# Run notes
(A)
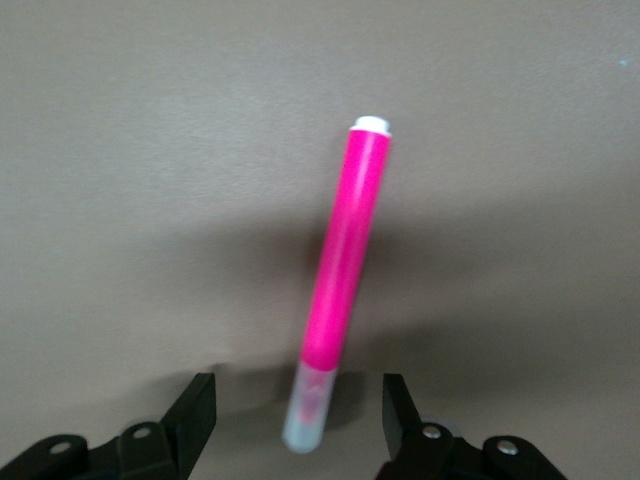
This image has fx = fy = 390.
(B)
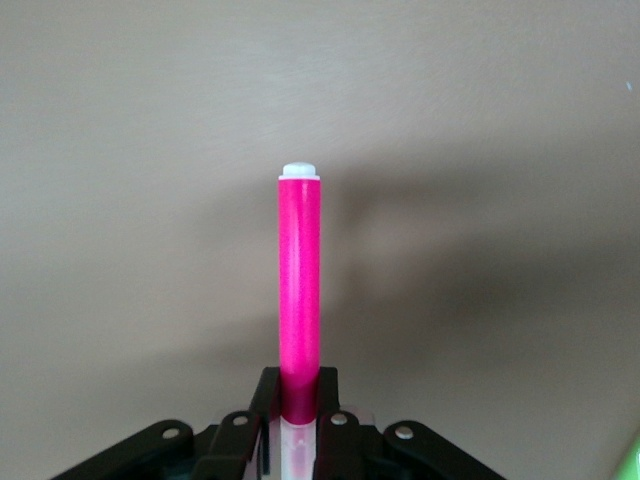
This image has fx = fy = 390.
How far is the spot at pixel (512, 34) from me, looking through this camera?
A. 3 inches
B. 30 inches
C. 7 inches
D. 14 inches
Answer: C.
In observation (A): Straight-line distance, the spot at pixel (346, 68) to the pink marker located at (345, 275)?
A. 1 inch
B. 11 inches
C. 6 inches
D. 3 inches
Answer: D.
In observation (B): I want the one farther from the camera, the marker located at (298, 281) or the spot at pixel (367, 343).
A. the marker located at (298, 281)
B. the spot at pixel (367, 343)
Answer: B.
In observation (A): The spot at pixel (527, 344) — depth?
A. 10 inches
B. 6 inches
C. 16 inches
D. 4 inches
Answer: B.
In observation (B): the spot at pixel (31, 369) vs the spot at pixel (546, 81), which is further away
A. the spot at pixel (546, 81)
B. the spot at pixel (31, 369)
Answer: B.
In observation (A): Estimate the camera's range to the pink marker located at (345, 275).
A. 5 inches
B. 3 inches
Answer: A.
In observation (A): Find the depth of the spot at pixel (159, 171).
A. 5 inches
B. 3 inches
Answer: A.
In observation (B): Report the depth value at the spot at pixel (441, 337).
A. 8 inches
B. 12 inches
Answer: A.
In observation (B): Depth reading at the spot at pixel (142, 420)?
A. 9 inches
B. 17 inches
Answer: A.
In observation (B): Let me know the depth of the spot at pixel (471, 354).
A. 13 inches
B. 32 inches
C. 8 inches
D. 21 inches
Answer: C.
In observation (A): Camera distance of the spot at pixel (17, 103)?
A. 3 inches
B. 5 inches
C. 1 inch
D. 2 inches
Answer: B.
